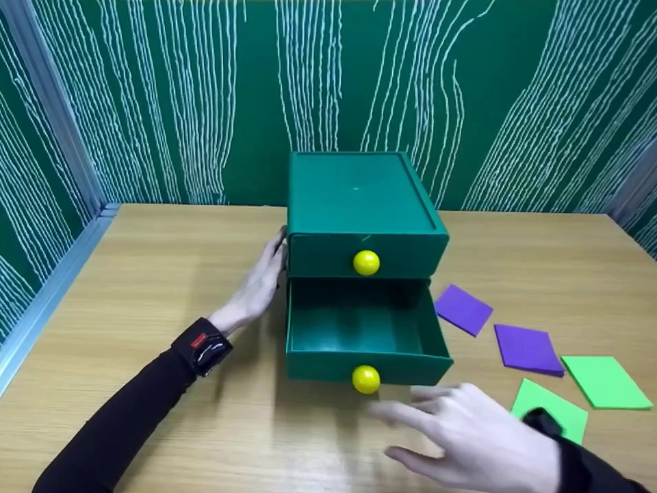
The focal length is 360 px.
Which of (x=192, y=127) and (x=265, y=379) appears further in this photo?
(x=192, y=127)

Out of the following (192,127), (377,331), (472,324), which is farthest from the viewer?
(192,127)

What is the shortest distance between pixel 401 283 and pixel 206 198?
517mm

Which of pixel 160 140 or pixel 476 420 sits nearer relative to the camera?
pixel 476 420

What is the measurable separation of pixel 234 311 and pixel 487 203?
0.69 meters

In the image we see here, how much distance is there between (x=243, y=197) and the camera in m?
0.85

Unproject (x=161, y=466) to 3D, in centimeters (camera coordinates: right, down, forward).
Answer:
(-20.1, 26.7, 40.9)

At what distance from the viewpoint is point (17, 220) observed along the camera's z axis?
584mm

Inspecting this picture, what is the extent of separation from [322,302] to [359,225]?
0.14 m

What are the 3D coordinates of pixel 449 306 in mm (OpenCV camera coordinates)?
(199, 101, 644)

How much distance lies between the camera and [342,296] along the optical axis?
53.7cm

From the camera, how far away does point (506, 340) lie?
0.61 metres

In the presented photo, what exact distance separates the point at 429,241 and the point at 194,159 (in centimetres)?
55.6

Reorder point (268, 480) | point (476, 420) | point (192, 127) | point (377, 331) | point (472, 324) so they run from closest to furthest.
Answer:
point (476, 420) → point (268, 480) → point (377, 331) → point (472, 324) → point (192, 127)

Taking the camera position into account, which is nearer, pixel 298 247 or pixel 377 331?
pixel 298 247

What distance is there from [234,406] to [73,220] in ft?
2.03

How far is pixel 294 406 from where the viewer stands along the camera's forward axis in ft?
1.61

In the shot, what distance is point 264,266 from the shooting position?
0.47 meters

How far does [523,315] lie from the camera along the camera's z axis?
0.66 metres

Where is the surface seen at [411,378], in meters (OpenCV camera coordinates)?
(0.095, 0.153, 0.440)

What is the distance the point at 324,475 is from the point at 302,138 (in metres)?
0.59

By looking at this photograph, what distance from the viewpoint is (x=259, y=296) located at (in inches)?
17.58

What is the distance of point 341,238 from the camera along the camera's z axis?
0.44 metres
